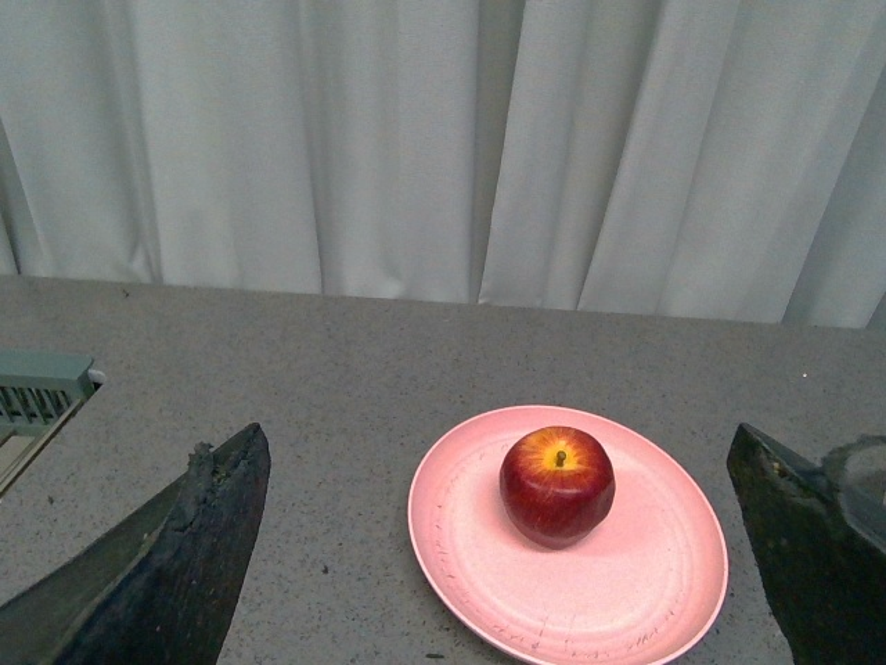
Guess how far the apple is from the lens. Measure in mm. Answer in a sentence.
It's 369 millimetres away.
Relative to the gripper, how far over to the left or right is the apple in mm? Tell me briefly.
66 millimetres to the right, roughly.
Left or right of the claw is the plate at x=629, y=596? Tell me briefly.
Right for the plate.
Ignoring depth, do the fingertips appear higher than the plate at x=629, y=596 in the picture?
Yes.
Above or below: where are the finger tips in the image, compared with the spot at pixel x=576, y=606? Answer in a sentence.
In the image, the finger tips are above the spot at pixel x=576, y=606.
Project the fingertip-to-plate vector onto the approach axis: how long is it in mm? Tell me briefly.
The plate: 156 millimetres.
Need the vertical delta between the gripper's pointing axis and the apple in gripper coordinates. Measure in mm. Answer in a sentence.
You need 196 millimetres down.
